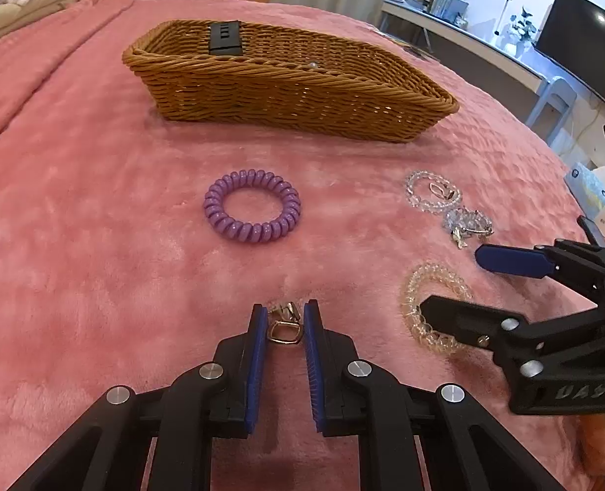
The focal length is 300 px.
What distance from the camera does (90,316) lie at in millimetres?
102

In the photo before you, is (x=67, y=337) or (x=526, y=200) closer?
(x=67, y=337)

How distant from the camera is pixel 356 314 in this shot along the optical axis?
0.14 metres

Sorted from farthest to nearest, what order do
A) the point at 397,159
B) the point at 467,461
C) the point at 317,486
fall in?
the point at 397,159, the point at 317,486, the point at 467,461

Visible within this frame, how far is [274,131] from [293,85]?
0.149ft

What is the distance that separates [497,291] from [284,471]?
16.8cm

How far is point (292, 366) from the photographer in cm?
11.4

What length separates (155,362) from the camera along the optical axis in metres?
0.10

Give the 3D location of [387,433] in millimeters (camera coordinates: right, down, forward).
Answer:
(19, 42, 56)

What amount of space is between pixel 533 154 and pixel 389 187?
47.0 centimetres

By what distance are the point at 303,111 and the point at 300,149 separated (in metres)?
0.03

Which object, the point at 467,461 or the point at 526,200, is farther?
the point at 526,200

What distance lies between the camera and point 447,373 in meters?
0.13

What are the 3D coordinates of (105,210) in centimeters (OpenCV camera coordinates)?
(-10.6, -1.8, 13.9)

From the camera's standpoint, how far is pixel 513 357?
87 mm

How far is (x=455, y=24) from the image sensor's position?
1607mm

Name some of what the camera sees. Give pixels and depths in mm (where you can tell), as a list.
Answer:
- white bench (459, 34): 1234 mm
- dark flat screen (603, 54)
- fuzzy pink blanket (64, 186): 141 mm

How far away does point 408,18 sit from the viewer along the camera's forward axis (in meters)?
1.53
